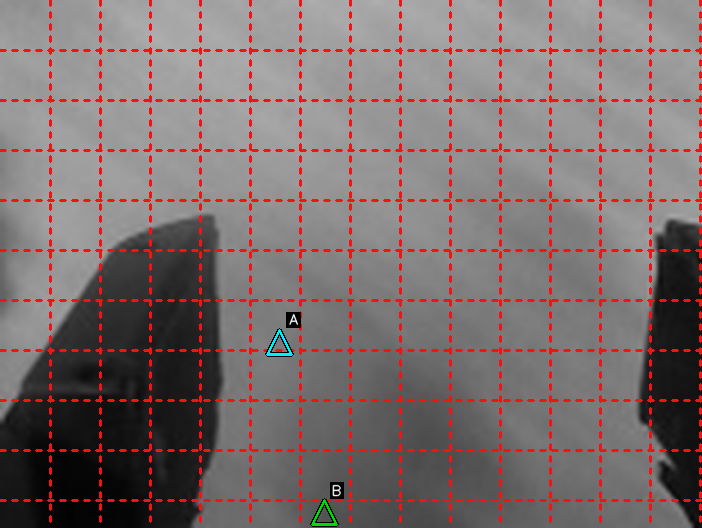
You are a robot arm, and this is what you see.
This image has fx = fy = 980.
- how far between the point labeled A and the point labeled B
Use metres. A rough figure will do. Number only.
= 0.02
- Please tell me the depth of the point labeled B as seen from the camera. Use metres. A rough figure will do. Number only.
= 0.12
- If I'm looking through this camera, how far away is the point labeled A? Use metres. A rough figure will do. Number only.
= 0.13
